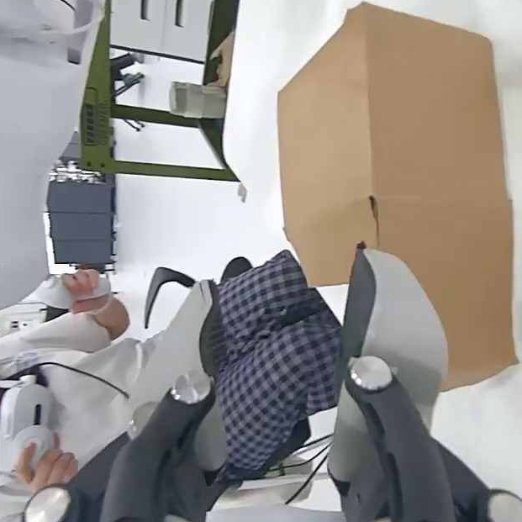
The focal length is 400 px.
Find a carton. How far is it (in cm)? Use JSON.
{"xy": [401, 143], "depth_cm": 16.5}
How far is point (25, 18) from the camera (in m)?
0.252
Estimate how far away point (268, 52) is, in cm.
41.1
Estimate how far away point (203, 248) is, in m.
2.793
